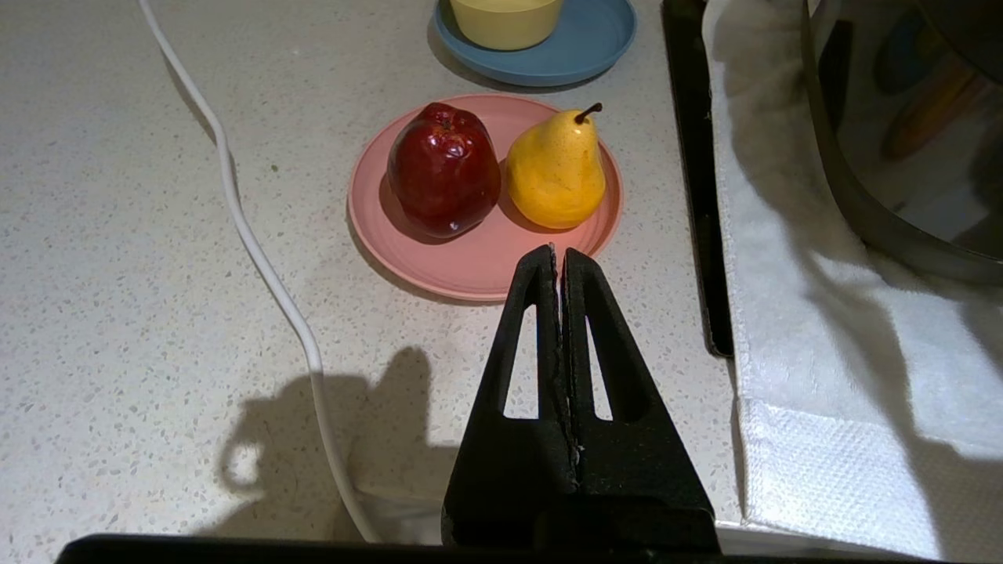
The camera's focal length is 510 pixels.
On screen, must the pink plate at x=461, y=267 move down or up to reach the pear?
up

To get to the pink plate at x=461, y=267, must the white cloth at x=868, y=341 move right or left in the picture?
left

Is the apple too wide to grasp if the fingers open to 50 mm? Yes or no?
yes

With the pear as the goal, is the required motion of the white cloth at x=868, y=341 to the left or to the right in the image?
left

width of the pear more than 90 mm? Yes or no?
no

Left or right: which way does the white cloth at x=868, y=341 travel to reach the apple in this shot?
left

